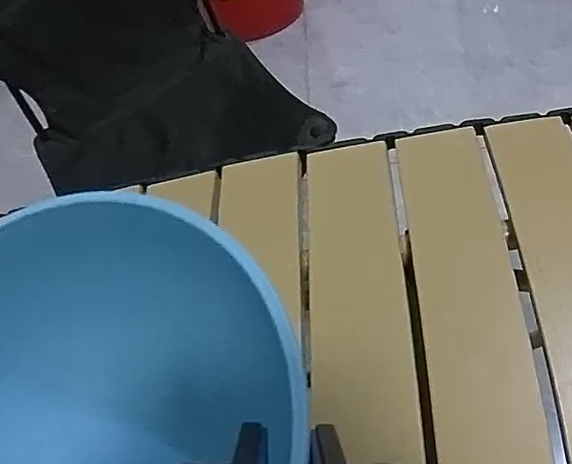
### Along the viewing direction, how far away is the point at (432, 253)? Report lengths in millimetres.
336 millimetres.

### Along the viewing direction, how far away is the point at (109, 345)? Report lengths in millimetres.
185 millimetres.

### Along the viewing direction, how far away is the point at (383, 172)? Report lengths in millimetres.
384 millimetres.

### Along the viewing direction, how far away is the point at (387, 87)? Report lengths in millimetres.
1219 millimetres.

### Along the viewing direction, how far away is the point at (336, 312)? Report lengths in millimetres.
329 millimetres.

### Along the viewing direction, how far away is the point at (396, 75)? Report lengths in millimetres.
1234 millimetres.

